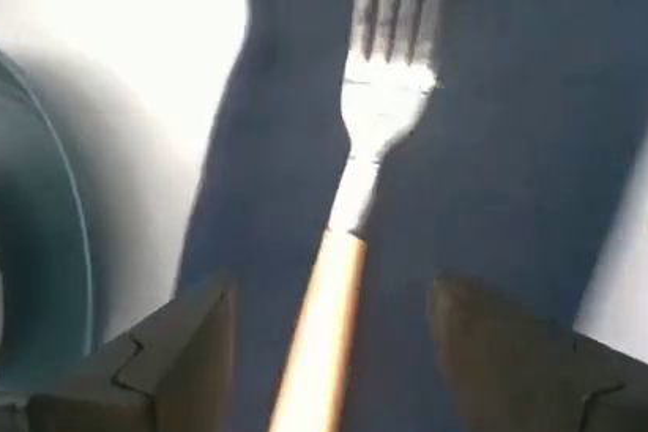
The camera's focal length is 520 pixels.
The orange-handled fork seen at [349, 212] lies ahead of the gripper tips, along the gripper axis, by 4.5 cm.
